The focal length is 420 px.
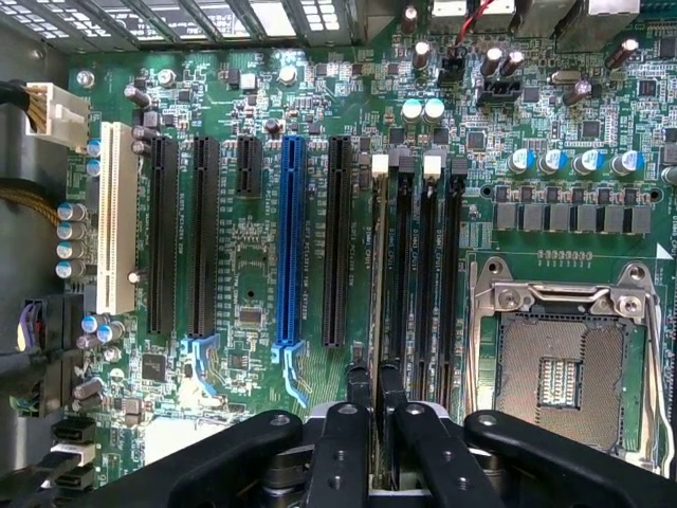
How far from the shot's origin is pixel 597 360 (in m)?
0.170

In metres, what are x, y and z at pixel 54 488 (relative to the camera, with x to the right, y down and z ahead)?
(-0.136, 0.110, 0.198)

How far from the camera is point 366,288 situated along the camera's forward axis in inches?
7.22

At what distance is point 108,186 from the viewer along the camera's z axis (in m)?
0.184

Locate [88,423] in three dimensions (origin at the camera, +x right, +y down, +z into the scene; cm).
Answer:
(-12.1, 8.0, 19.9)

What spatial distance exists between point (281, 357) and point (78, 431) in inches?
4.28

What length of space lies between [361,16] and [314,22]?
0.020 meters

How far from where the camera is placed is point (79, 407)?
193mm

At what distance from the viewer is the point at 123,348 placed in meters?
0.200

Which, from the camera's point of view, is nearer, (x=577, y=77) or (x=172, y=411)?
(x=577, y=77)

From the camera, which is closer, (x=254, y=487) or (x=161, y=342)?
(x=254, y=487)

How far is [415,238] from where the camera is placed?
180 millimetres

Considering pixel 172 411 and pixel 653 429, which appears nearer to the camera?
pixel 653 429

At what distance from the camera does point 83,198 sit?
0.200m

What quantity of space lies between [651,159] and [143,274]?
22.2cm

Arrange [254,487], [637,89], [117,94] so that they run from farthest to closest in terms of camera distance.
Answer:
[117,94] → [637,89] → [254,487]

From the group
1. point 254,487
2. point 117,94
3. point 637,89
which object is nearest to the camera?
point 254,487

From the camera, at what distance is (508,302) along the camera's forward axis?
171 millimetres

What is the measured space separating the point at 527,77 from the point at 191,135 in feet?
0.492

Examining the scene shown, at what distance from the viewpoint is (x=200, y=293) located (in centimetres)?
18.6

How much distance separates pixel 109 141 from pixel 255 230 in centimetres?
7.4

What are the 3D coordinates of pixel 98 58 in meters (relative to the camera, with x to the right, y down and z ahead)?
(-0.114, -0.096, 0.197)

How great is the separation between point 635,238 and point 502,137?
0.223 ft
